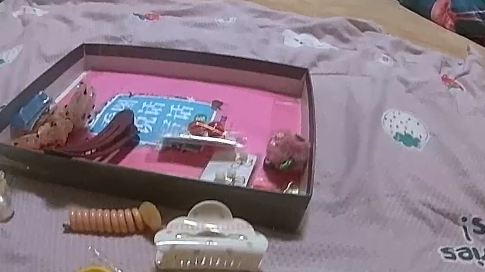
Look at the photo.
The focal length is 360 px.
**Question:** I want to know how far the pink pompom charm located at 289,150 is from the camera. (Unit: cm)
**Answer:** 30.2 cm

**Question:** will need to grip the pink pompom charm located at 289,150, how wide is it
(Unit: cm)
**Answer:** 3.8 cm

